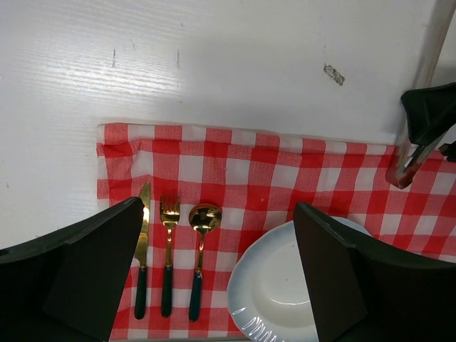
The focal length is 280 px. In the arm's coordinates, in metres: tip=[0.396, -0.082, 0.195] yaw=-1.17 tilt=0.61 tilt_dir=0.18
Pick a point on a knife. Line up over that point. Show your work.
Knife: pixel (143, 252)
Going straight down, the gripper lands at: (200, 145)
Gap right in the image ≈ -0.074 m
Gap up in the image ≈ -0.136 m
Image right, in the arm's axes = (cos(yaw), sin(yaw)) = (cos(-1.17), sin(-1.17)) = (0.390, -0.921)
Image up, in the arm's axes = (-sin(yaw), cos(yaw)) = (0.921, 0.390)
Move = gap right * image right + gap up * image up = -0.074 * (0.390, -0.921) + (-0.136) * (0.921, 0.390) = (-0.154, 0.015) m
Target = tip + move = (0.396, -0.082) + (-0.154, 0.015) = (0.242, -0.067) m
Distance to move = sqrt((-0.154)^2 + 0.015^2) = 0.155 m
Already lined up (within 0.02 m)? 0.155 >= 0.02, so no
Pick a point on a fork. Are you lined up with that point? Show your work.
Fork: pixel (169, 206)
Going straight down, the gripper lands at: (200, 145)
Gap right in the image ≈ -0.038 m
Gap up in the image ≈ -0.073 m
Image right, in the arm's axes = (cos(yaw), sin(yaw)) = (cos(-1.17), sin(-1.17)) = (0.390, -0.921)
Image up, in the arm's axes = (-sin(yaw), cos(yaw)) = (0.921, 0.390)
Move = gap right * image right + gap up * image up = -0.038 * (0.390, -0.921) + (-0.073) * (0.921, 0.390) = (-0.082, 0.007) m
Target = tip + move = (0.396, -0.082) + (-0.082, 0.007) = (0.314, -0.075) m
Distance to move = sqrt((-0.082)^2 + 0.007^2) = 0.082 m
Lined up (within 0.02 m)? 0.082 >= 0.02, so no
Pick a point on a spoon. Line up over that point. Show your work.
Spoon: pixel (204, 216)
Going straight down, the gripper lands at: (200, 145)
Gap right in the image ≈ 0.003 m
Gap up in the image ≈ -0.084 m
Image right, in the arm's axes = (cos(yaw), sin(yaw)) = (cos(-1.17), sin(-1.17)) = (0.390, -0.921)
Image up, in the arm's axes = (-sin(yaw), cos(yaw)) = (0.921, 0.390)
Move = gap right * image right + gap up * image up = 0.003 * (0.390, -0.921) + (-0.084) * (0.921, 0.390) = (-0.076, -0.036) m
Target = tip + move = (0.396, -0.082) + (-0.076, -0.036) = (0.320, -0.118) m
Distance to move = sqrt((-0.076)^2 + (-0.036)^2) = 0.084 m
Already lined up (within 0.02 m)? 0.084 >= 0.02, so no
